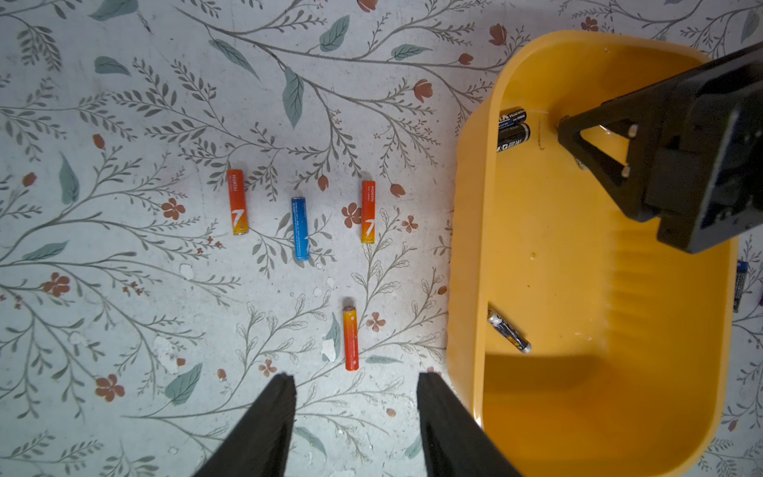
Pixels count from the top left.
Q1. What's the left/right, up/down, in/out move that gets the jaws onto the blue battery at (298, 201) (inches)?
A1. left 1.8 in, up 0.9 in, forward 4.7 in

Q2. To line the hand up with the black battery at (512, 134), how far left or right, and how far up or down (inches)?
A2. right 4.4 in, up 2.4 in

Q3. In the approach direction, what's the distance between the fingertips and the black battery at (512, 134) (inches)?
A3. approx. 5.9 in

Q4. How far do I shift left or right to line up with the small orange battery at (351, 315) (inches)?
A4. left 0.4 in

Q5. what is distance of the small orange battery at (351, 315) to the camera
Answer in inches.
A5. approx. 7.7 in

